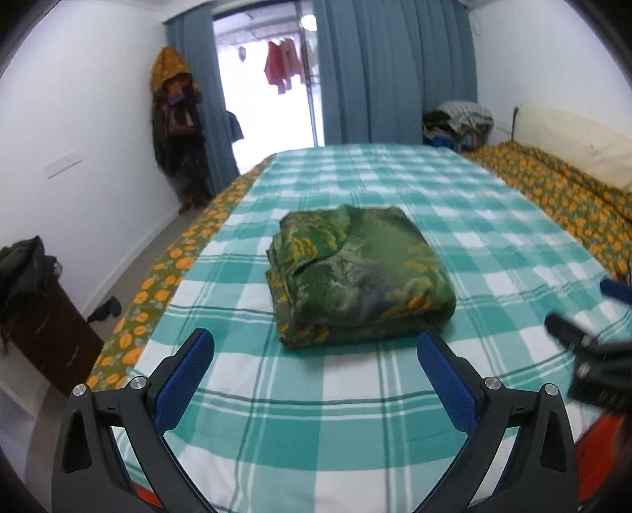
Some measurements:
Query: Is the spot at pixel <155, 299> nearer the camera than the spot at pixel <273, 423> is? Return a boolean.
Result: False
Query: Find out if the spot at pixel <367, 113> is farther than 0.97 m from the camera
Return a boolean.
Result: True
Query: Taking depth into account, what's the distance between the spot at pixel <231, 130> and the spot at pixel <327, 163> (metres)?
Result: They're about 1.9 m apart.
